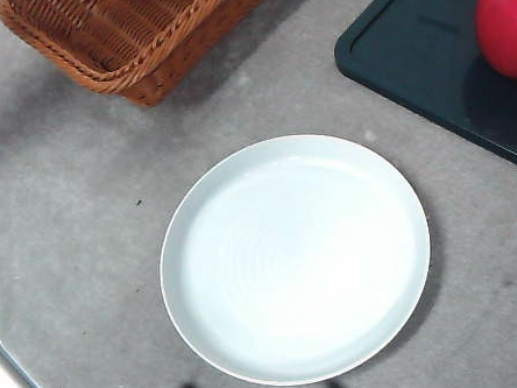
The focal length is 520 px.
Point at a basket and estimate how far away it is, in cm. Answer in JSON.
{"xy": [128, 46], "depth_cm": 48.4}
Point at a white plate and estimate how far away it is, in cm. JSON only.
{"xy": [297, 249], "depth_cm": 37.1}
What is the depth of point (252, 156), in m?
0.398
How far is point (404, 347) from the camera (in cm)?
33.1
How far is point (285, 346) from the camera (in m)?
0.346
